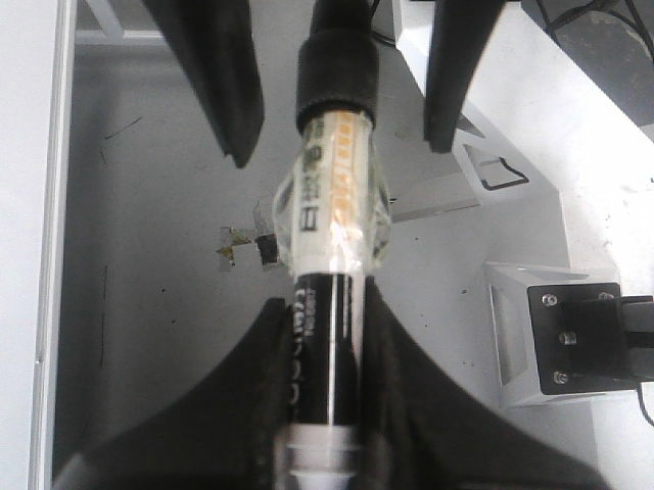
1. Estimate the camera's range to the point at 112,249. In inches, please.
It's roughly 41.9 inches from the lens.
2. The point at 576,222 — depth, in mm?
I'd estimate 466 millimeters.
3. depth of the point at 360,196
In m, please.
0.116 meters or so.
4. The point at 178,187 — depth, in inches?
I'd say 43.7 inches.
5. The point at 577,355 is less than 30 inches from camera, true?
Yes
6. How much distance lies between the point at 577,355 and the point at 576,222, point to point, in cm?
roughly 17.5 centimeters
